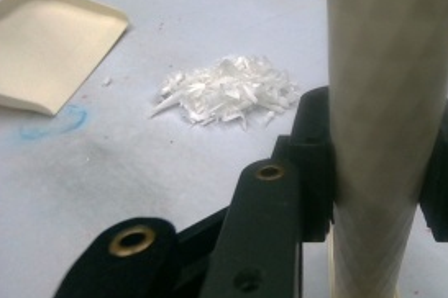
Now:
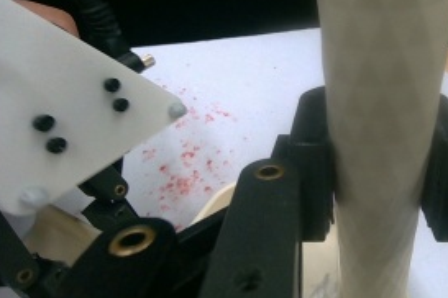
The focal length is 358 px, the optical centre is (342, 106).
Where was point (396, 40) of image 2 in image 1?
moved
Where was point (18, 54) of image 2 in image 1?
out of view
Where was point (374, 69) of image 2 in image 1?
moved
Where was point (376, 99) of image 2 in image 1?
moved
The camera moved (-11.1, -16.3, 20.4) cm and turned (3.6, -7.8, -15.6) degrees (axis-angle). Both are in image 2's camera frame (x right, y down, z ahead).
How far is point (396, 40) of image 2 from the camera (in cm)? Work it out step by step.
In image 1: it moved, so can't triangulate
Depth by eye ≈ 6.0 cm
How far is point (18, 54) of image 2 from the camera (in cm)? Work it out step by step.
In image 1: out of view, so can't triangulate
Depth by eye ≈ 8.5 cm
